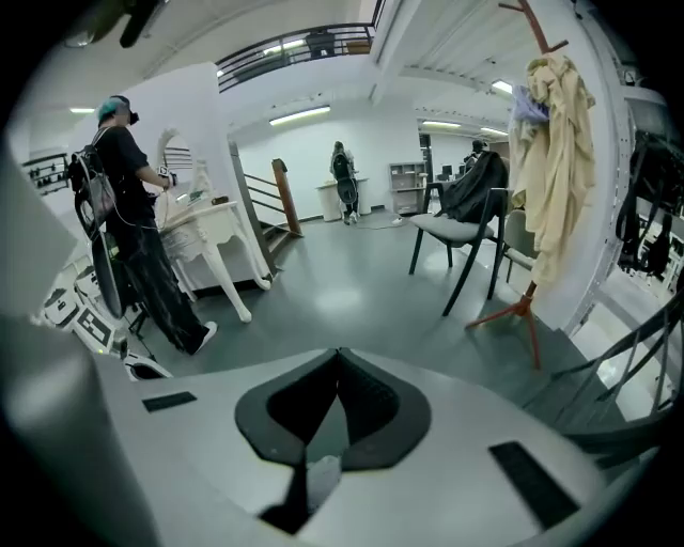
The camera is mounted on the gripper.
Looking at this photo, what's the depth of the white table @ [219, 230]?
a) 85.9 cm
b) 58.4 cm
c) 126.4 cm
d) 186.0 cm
a) 85.9 cm

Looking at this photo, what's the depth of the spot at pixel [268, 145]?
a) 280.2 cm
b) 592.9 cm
a) 280.2 cm

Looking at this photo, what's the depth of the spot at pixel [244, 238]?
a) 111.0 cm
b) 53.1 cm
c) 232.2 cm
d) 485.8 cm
a) 111.0 cm

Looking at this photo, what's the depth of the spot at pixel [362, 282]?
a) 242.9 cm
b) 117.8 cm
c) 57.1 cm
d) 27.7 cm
b) 117.8 cm

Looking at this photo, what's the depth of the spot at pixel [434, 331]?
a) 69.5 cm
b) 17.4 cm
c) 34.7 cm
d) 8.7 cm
a) 69.5 cm

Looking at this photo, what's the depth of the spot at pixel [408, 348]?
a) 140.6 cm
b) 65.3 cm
b) 65.3 cm

